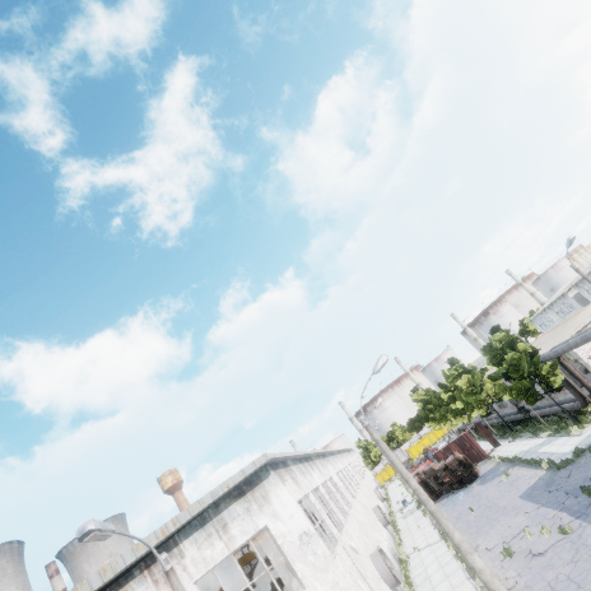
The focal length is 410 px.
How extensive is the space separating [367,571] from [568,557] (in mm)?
8679

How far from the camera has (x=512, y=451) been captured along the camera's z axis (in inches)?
1479

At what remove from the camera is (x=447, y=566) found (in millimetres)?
23989

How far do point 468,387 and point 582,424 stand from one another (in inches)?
620

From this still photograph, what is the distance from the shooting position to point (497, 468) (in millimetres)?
36117

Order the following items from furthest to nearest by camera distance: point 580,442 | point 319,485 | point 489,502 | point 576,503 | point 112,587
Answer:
point 489,502, point 580,442, point 319,485, point 576,503, point 112,587

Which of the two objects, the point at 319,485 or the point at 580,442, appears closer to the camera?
the point at 319,485

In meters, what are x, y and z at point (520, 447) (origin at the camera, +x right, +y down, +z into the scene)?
(20.31, 13.91, 36.88)

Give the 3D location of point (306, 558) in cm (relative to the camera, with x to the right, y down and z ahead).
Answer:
(40, 1018, 1528)

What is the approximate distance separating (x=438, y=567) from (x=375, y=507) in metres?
14.6

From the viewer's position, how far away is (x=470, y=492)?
1383 inches

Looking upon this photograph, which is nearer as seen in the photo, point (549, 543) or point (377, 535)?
point (549, 543)

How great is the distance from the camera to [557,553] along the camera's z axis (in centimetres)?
1706

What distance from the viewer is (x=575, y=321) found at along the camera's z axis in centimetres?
3662

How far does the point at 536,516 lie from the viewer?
21.4m

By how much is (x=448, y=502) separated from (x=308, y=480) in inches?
867

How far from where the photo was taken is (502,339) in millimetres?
32502

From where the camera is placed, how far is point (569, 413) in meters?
30.4

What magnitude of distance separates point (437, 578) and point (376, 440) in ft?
47.2

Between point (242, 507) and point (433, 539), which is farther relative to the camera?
point (433, 539)

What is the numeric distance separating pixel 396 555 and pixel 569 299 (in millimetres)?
54641

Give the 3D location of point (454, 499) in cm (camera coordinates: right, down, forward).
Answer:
(1440, 1874, 3673)

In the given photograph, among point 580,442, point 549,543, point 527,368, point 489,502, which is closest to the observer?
point 549,543
